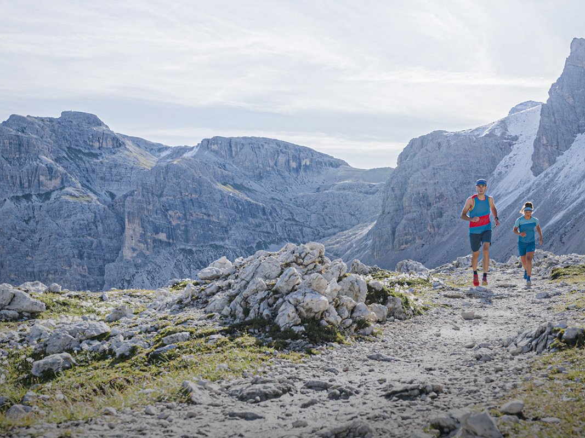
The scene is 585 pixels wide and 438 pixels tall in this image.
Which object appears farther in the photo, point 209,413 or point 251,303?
point 251,303

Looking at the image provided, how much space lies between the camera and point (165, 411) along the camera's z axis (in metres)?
8.88

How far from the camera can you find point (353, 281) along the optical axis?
18.1m

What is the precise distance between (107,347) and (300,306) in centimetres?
576

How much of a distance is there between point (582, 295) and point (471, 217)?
235 inches

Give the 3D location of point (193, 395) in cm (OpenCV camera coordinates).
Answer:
(-197, 360, 948)

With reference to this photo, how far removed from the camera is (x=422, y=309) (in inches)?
730

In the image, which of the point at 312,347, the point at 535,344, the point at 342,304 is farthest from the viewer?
the point at 342,304

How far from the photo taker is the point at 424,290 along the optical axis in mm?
24497

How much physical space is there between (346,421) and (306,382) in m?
2.46

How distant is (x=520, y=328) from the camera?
13452 millimetres

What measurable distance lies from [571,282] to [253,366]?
804 inches

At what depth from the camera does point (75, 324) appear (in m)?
15.8

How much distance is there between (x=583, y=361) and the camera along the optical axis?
8.52 meters

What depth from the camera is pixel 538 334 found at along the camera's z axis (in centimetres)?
1078

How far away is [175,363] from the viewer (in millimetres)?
11865

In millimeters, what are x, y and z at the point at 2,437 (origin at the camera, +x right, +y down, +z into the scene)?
(-4679, 3579, 7892)

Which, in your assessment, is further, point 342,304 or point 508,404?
point 342,304

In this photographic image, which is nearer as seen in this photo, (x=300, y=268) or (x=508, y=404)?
(x=508, y=404)

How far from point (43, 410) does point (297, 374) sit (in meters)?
5.22

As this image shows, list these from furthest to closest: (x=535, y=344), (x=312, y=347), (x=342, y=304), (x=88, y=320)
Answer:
(x=88, y=320)
(x=342, y=304)
(x=312, y=347)
(x=535, y=344)

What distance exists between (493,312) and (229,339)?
34.0 feet

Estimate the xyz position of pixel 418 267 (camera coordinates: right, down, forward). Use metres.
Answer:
(15.81, 6.11, 55.58)
